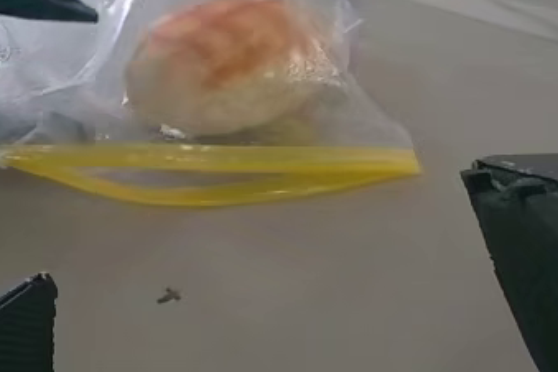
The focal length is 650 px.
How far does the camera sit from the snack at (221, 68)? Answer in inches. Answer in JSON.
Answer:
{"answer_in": 10.8}
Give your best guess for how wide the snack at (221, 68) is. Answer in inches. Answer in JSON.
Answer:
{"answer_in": 3.6}
